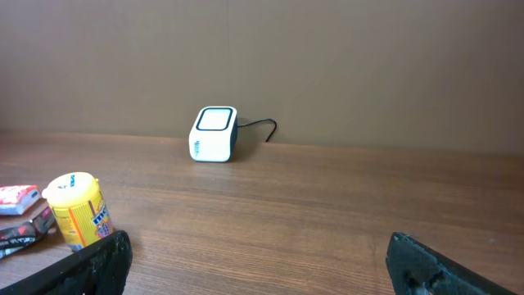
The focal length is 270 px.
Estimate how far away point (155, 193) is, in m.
0.469
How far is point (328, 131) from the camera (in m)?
0.636
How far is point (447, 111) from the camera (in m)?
0.563
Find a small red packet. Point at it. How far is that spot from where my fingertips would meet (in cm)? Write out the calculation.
Where the fingertips would meet: at (258, 244), depth ≈ 9.5 cm
Small red packet: at (19, 196), depth ≈ 42.4 cm
Ahead = object depth − fingertip depth = 42.4 − 9.5 = 32.9 cm
Right of the fingertips ≈ -38.7 cm
Down from the fingertips ≈ 4.5 cm
Straight-line distance = √(ahead² + right² + down²) = √(32.9² + (-38.7)² + 4.5²) = 51.0 cm
